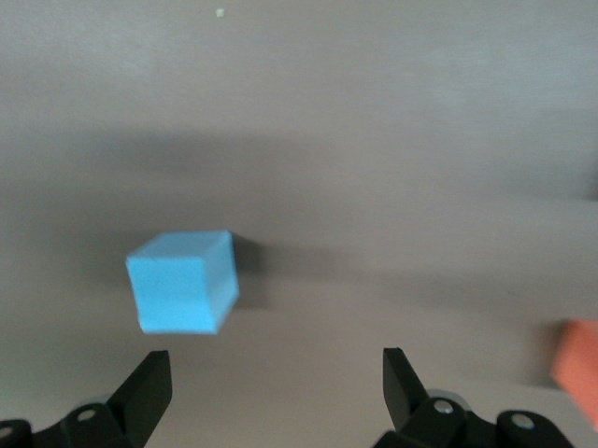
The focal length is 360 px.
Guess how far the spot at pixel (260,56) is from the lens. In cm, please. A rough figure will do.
~27 cm
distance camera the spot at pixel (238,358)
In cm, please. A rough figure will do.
~35 cm
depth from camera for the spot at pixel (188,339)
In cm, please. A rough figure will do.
~35 cm
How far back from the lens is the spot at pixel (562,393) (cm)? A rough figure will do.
~31 cm
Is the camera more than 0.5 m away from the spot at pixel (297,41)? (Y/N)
N
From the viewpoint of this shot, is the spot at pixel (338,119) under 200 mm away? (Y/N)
N
